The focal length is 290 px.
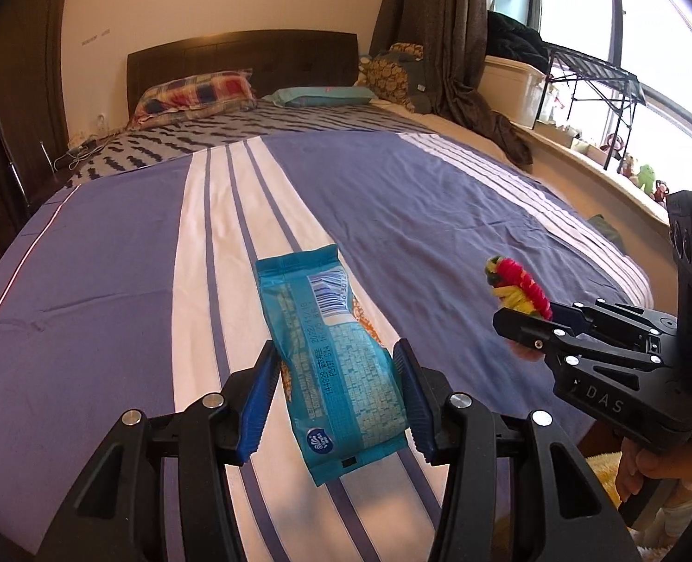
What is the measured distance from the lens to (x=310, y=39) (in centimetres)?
129.7

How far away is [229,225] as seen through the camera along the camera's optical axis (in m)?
0.379

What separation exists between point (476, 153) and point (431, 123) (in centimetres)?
43.7

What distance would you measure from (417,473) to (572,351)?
0.128 meters

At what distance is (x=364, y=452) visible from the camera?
90 millimetres

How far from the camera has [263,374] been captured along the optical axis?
0.090 metres

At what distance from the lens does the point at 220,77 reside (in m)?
1.052

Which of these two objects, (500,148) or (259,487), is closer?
(259,487)

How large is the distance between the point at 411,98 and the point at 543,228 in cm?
124.0

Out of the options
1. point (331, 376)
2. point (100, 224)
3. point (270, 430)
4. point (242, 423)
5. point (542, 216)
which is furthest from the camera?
point (542, 216)

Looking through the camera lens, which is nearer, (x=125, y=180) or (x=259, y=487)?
(x=259, y=487)

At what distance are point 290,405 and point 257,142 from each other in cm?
76.4

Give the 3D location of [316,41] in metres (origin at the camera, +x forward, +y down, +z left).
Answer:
(1.321, -1.503, 0.172)

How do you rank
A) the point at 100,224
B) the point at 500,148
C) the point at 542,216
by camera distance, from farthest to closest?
the point at 500,148, the point at 542,216, the point at 100,224

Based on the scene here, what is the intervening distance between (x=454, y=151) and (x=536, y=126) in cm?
66.6

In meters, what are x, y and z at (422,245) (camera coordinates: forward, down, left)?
(0.358, -0.046, -0.099)

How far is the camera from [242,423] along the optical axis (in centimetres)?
6.7

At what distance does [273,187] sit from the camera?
46.8 centimetres

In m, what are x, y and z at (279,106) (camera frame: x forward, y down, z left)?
(1.200, -0.864, 0.325)

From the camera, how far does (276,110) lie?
1.127m

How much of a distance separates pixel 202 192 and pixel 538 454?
55.6cm

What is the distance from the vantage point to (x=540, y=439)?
5.4 centimetres

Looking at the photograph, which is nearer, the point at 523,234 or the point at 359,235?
the point at 359,235
